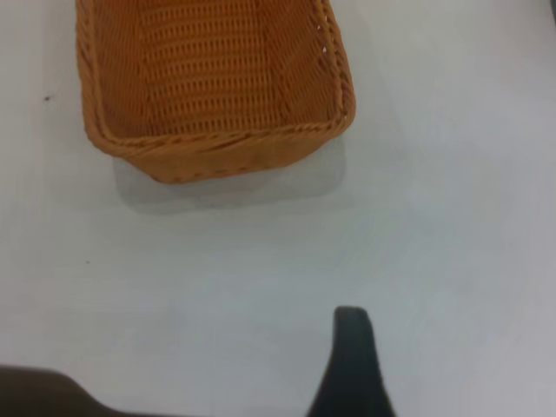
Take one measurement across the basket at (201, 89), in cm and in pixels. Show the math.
Physical span ~ 19.9 cm
Edges: (82, 91), (353, 91)
Span in the image = 353 - 82 = 271 px
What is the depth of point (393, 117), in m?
0.512
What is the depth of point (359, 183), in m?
0.479
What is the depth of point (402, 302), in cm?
43.1
